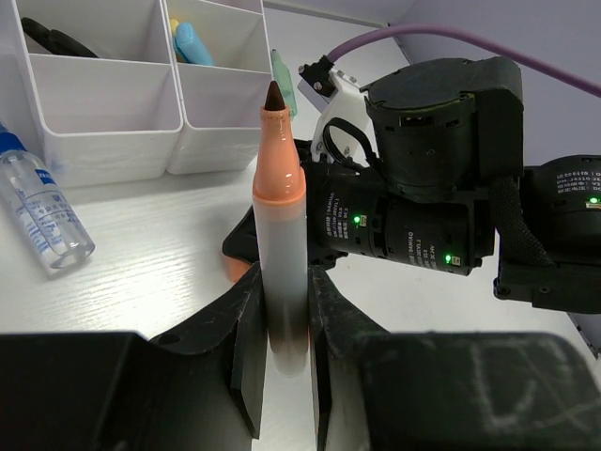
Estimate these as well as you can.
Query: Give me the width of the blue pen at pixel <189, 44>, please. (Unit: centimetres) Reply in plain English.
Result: The width of the blue pen at pixel <189, 44> is 1.9 centimetres.
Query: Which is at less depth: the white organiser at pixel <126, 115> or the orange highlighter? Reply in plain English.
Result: Weighing the white organiser at pixel <126, 115> against the orange highlighter for camera distance, the nearer is the orange highlighter.
